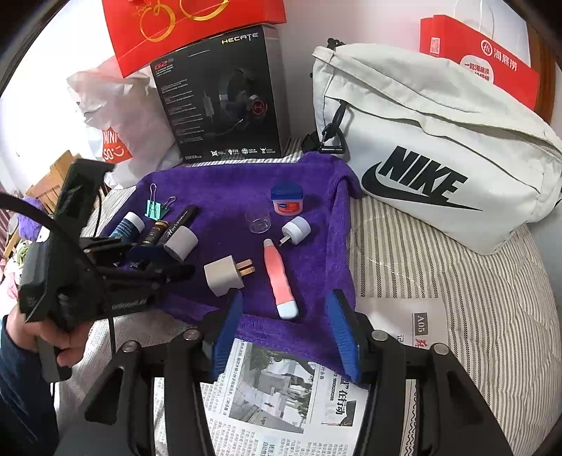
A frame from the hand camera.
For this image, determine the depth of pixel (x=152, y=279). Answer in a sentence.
The distance from the camera to pixel (x=152, y=279) comes out to 150 mm.

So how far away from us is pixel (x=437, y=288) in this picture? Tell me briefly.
Judging by eye, pixel (x=437, y=288) is 176 mm from the camera.

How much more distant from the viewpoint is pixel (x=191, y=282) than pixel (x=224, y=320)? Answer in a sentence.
Pixel (x=191, y=282) is farther from the camera than pixel (x=224, y=320) by 123 mm.

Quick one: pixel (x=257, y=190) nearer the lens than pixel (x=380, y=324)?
Nope.

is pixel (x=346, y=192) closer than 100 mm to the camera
Nope.

